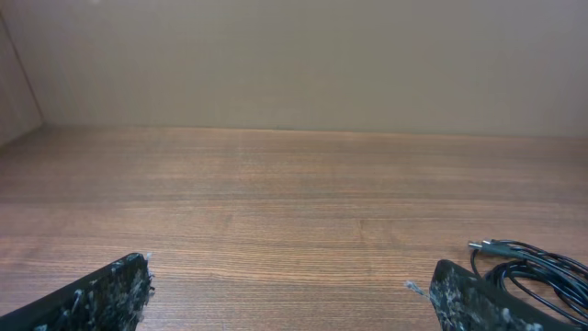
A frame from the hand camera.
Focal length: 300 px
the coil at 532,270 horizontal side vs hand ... Right.
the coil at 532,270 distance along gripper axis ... 15 centimetres.
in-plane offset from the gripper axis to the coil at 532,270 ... Right: 24 centimetres, down: 16 centimetres.
